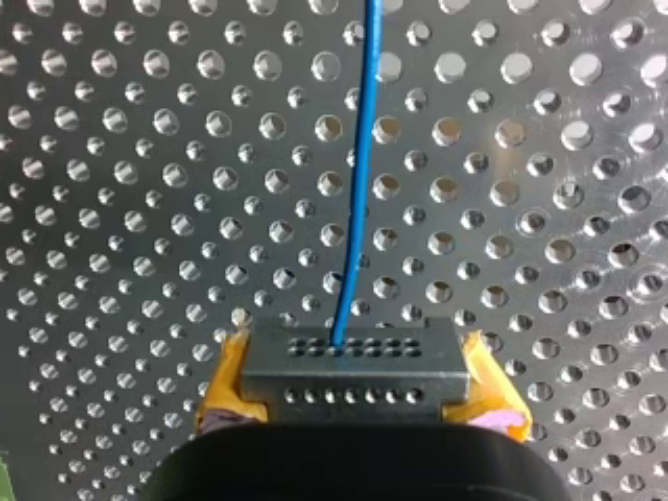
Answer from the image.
Input: whats closer to the camera the spot at <157, 426> or the spot at <34, 88>
Output: spot at <34, 88>
Input: For my depth test, please say which of the spot at <660, 65> and the spot at <34, 26> is the farther object.
Output: spot at <34, 26>
Input: Does the spot at <161, 426> lie farther from the camera than the spot at <366, 307>? Return a boolean.
Output: True
Input: Could you estimate how far the spot at <111, 428> is from the camera? In centimetres, please.
Output: 30.6
Input: Measure the straight-line distance from the spot at <34, 88> to the spot at <34, 26>. In centimetres, please.
Output: 2.3
